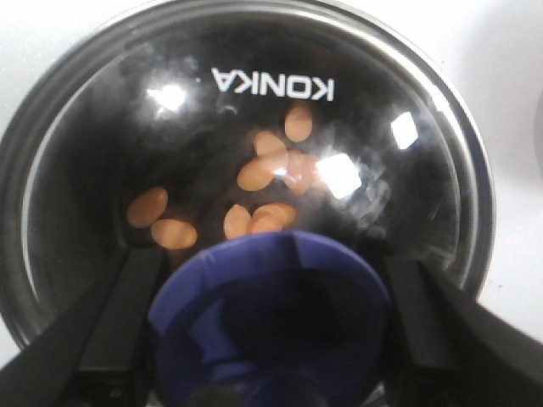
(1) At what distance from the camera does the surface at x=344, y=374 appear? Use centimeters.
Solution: roughly 9.5 centimeters
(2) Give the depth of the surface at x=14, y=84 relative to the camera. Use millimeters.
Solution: roughly 231 millimeters
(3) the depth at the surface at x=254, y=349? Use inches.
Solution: roughly 3.7 inches
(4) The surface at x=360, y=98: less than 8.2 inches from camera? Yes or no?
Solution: yes
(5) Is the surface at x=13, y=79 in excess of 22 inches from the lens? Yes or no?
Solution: no
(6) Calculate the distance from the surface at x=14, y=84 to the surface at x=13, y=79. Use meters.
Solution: roughly 0.003 meters
